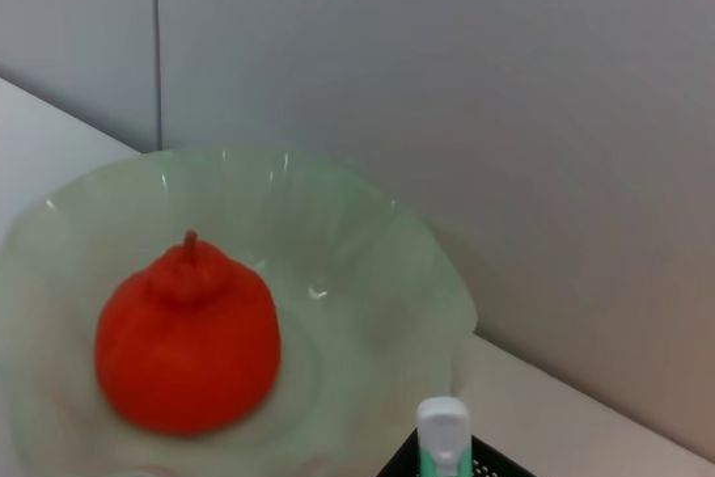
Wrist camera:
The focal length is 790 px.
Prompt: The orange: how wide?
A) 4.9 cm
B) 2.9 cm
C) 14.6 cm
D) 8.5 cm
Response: D) 8.5 cm

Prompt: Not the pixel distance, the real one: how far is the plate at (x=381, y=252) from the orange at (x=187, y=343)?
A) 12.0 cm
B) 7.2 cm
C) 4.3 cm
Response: A) 12.0 cm

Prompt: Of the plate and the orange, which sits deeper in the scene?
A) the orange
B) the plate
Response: B) the plate

